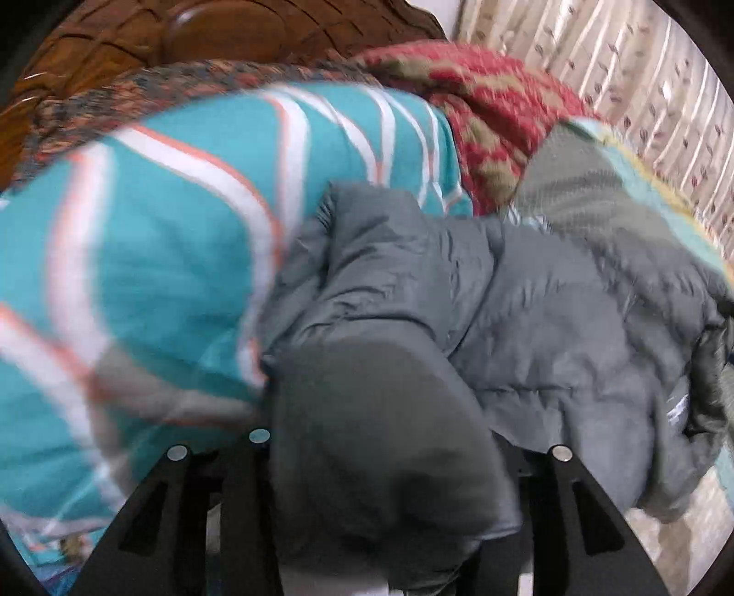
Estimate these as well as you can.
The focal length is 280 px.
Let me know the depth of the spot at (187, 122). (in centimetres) Its depth is about 8.9 centimeters.
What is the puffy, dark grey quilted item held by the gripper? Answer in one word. Jacket
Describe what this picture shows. A black gripper is holding a puffy dark grey garment over a bed with a teal and white patterned pillow, other patterned fabrics and a carved wooden headboard behind.
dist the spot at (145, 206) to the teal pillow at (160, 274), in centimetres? It's about 2.8 centimeters.
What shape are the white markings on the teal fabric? They are long, curved bands.
